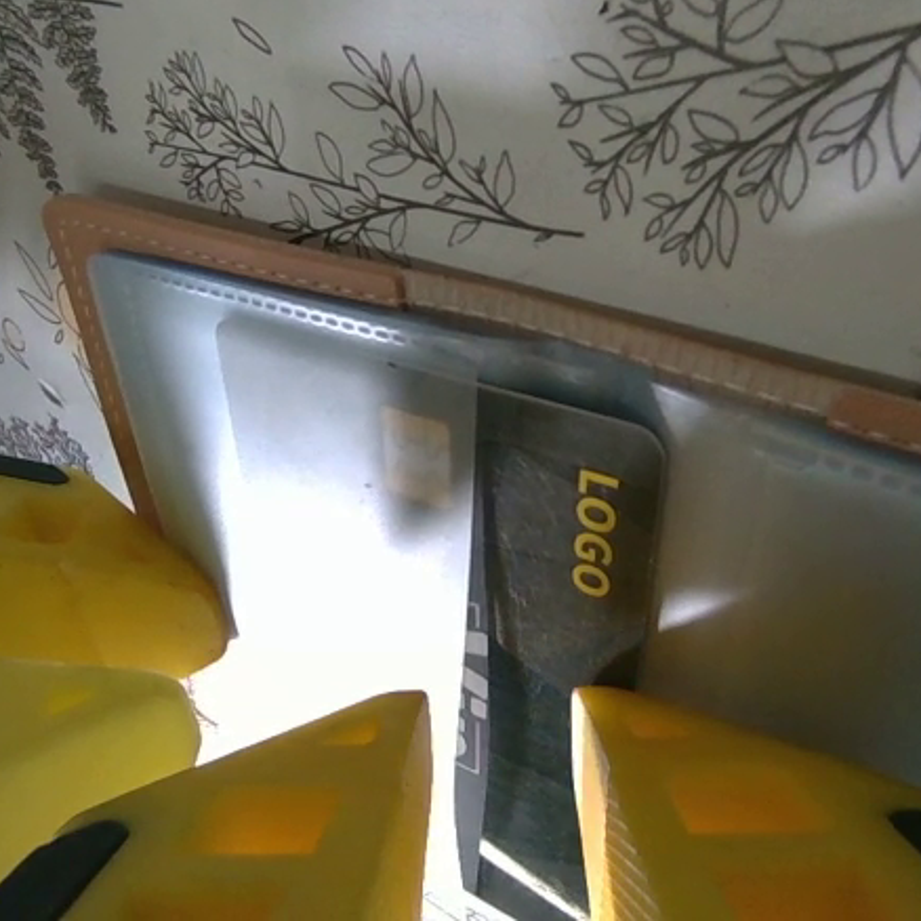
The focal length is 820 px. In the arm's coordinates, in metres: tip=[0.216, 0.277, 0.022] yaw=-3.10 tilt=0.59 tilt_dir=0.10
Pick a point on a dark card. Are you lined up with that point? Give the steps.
Dark card: pixel (564, 543)
Going straight down, the gripper lands at: (541, 685)
Gap right in the image ~ 0.003 m
Gap up in the image ~ 0.023 m
Image right, in the arm's axes = (cos(yaw), sin(yaw)) = (cos(-3.10), sin(-3.10)) = (-0.999, -0.042)
Image up, in the arm's axes = (-sin(yaw), cos(yaw)) = (0.042, -0.999)
Move = gap right * image right + gap up * image up = 0.003 * (-0.999, -0.042) + 0.023 * (0.042, -0.999) = (-0.002, -0.023) m
Target = tip + move = (0.216, 0.277) + (-0.002, -0.023) = (0.214, 0.254) m
Length of the move = sqrt((-0.002)**2 + (-0.023)**2) = 0.023 m
Lined up (within 0.02 m)? 0.023 >= 0.02, so no
